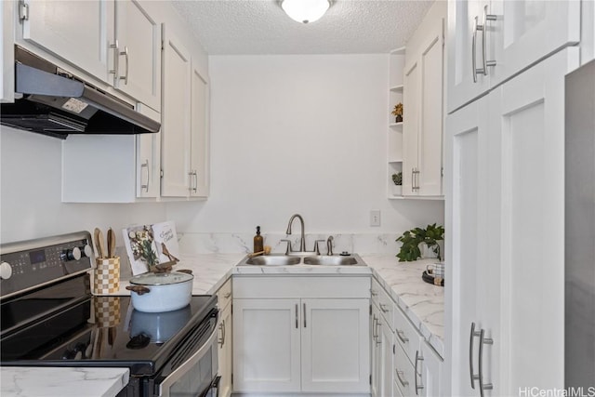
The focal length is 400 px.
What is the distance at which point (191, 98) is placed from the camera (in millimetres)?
2537

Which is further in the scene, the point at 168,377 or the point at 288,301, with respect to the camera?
the point at 288,301

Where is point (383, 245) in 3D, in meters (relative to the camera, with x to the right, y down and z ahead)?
(0.65, 0.36, 3.00)

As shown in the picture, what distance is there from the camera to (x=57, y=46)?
110 cm

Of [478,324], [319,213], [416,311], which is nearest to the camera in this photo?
[478,324]

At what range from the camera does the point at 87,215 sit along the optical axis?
1.89m

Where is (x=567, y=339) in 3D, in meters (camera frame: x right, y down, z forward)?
(0.39, 0.20, 0.57)

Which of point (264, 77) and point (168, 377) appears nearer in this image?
point (168, 377)

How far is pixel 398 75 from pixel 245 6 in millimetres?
1290

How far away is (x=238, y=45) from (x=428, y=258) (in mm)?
2014

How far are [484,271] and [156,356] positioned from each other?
2.81ft

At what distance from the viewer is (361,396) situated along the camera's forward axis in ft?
8.43

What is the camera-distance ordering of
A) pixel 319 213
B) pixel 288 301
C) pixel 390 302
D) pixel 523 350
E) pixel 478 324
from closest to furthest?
pixel 523 350 → pixel 478 324 → pixel 390 302 → pixel 288 301 → pixel 319 213

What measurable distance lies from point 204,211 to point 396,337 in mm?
1800

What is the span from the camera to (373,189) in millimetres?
3051

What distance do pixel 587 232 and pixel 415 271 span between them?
183 centimetres

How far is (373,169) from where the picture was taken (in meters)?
3.05

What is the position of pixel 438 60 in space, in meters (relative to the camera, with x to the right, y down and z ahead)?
(0.71, -0.70, 2.03)

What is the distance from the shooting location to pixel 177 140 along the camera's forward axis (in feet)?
7.36

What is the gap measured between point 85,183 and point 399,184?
2012 millimetres

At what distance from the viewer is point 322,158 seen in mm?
3059

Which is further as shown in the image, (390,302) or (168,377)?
(390,302)

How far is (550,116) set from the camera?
2.00 feet
